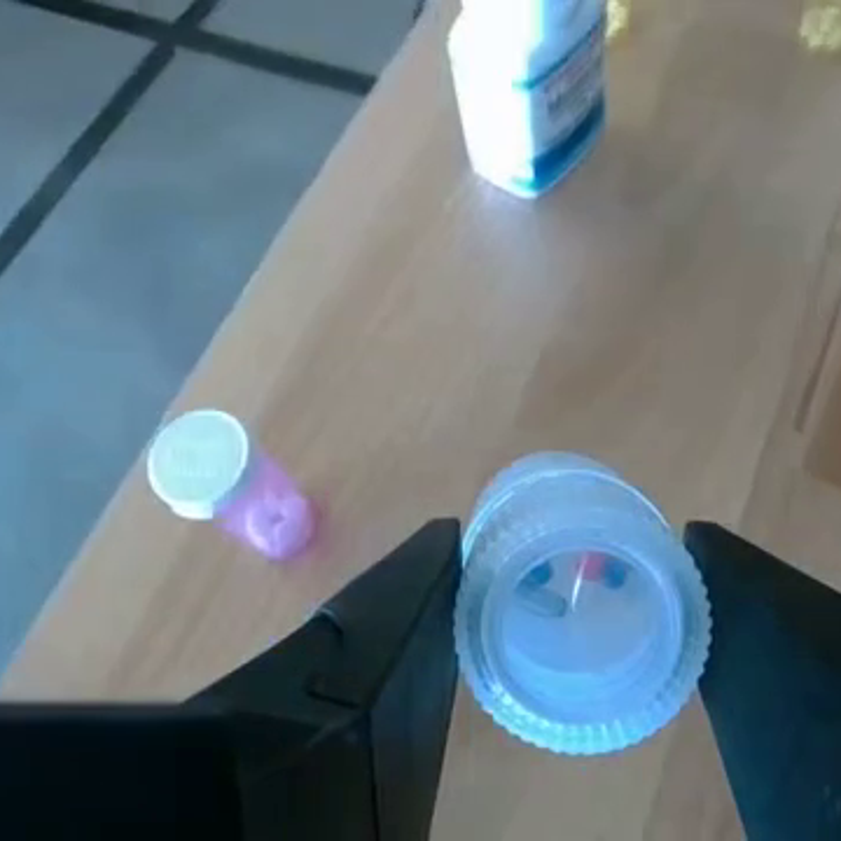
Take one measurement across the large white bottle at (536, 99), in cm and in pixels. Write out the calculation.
True size ≈ 5.4 cm
Edges: (456, 99), (603, 99)
Apparent size = 603 − 456 = 147 px
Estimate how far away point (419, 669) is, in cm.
7.2
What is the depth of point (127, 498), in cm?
25.1
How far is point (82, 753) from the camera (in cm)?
3.4
